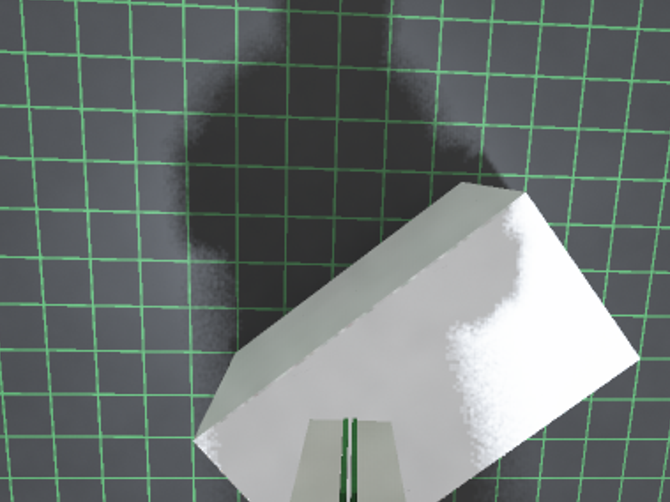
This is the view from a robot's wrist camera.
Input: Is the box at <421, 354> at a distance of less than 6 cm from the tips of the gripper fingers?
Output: No
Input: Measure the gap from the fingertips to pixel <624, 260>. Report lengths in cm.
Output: Around 23.1 cm
